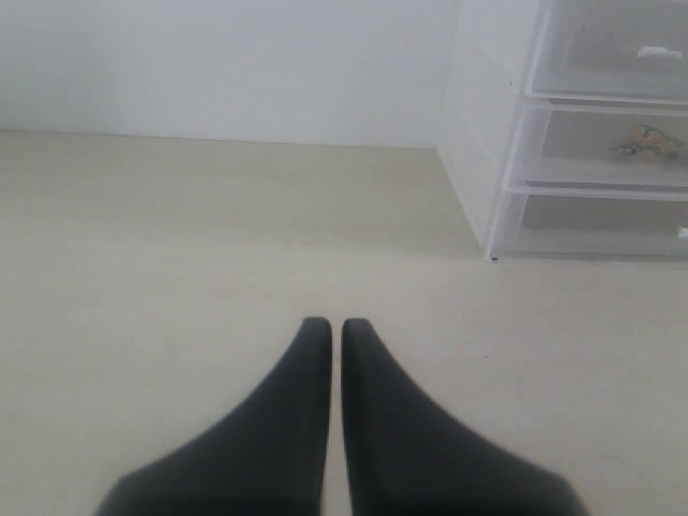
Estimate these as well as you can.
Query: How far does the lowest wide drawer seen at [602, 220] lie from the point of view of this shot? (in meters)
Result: about 0.465 meters
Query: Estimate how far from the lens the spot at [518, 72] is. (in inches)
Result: about 16.0 inches
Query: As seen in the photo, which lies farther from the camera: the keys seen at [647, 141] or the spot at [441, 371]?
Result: the keys seen at [647, 141]
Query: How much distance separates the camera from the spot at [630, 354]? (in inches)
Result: about 14.9 inches
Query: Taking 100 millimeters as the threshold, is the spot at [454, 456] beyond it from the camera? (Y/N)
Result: N
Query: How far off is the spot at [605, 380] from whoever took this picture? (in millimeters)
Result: about 356 millimeters
